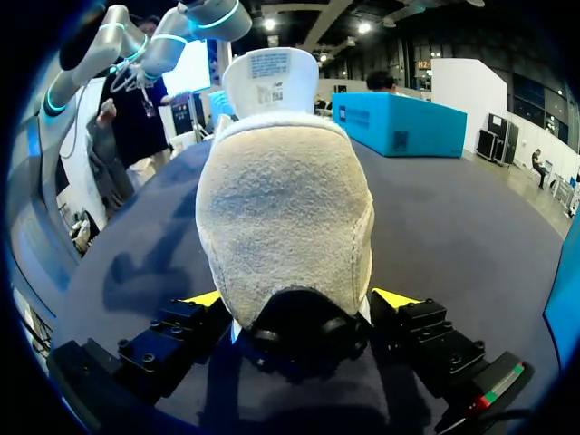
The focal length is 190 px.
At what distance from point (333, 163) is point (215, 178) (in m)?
0.042

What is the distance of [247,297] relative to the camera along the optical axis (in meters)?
0.068

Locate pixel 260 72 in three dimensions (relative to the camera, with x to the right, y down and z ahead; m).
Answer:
(-0.032, -0.116, 0.111)

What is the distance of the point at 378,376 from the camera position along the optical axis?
0.078 m

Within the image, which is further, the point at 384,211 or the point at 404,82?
the point at 404,82

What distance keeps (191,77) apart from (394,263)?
206.8cm

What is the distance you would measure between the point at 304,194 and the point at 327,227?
0.014 meters

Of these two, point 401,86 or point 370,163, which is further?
point 401,86

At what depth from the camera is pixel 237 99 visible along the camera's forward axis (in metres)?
0.119

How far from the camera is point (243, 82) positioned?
0.367ft

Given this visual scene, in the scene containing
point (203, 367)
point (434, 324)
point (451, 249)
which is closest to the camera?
point (434, 324)

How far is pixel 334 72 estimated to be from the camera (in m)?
5.291

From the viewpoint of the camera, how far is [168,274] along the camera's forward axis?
0.153 meters

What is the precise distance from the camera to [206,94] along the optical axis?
371.6 centimetres

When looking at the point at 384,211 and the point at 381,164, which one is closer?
the point at 384,211

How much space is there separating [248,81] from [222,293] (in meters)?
0.145

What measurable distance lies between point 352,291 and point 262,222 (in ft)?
0.146

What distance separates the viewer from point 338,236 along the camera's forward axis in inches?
2.65

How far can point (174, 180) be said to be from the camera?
37.6cm

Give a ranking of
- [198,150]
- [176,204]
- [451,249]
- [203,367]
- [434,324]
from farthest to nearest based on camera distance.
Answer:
[198,150]
[176,204]
[451,249]
[203,367]
[434,324]

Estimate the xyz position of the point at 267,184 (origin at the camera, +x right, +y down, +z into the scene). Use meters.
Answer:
(-0.011, -0.013, 0.061)

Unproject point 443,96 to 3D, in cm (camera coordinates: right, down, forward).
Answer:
(399.4, -357.9, 337.0)

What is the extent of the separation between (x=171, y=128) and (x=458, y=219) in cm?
538.0
